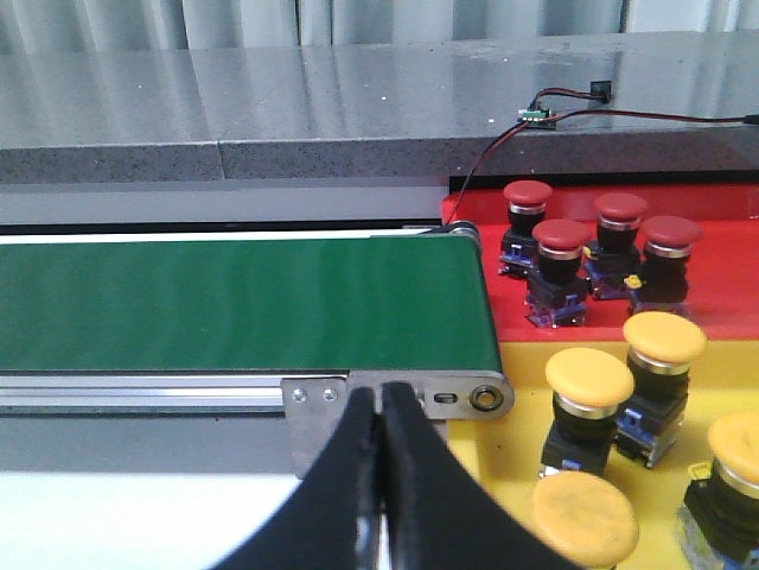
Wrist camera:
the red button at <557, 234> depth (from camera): 15 in.
